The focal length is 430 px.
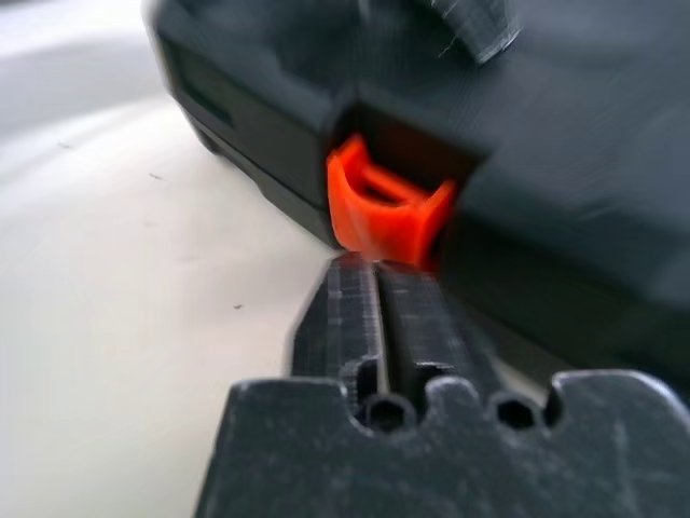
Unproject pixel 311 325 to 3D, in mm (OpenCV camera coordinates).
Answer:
(-5, 12, 71)

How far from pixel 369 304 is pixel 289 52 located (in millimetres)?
76

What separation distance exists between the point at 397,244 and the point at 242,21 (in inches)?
3.29

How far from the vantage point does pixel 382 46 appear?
0.365 ft

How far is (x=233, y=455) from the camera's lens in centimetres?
4.6

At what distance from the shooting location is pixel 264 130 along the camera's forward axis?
0.119 meters

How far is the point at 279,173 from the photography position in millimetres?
128

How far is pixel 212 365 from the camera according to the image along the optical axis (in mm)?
130

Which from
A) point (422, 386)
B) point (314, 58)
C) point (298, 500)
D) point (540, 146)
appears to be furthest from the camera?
point (314, 58)

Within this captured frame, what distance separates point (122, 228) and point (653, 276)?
165 mm

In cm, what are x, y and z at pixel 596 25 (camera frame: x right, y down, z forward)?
(6.7, -6.0, 11.1)

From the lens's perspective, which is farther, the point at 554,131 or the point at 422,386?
the point at 554,131

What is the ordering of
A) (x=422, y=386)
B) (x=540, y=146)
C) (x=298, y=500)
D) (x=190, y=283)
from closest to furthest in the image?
(x=298, y=500)
(x=422, y=386)
(x=540, y=146)
(x=190, y=283)

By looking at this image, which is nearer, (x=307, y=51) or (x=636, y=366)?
(x=636, y=366)

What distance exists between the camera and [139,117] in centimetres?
20.5

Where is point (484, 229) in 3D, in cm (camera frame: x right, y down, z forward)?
(2.8, -0.5, 8.5)

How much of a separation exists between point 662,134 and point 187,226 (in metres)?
0.144

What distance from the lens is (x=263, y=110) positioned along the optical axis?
113 mm

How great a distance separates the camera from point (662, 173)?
82mm

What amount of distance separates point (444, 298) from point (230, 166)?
12.4 centimetres

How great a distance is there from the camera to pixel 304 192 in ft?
0.406

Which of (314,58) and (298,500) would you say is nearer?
(298,500)

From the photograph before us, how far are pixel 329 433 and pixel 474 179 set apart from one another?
0.194ft
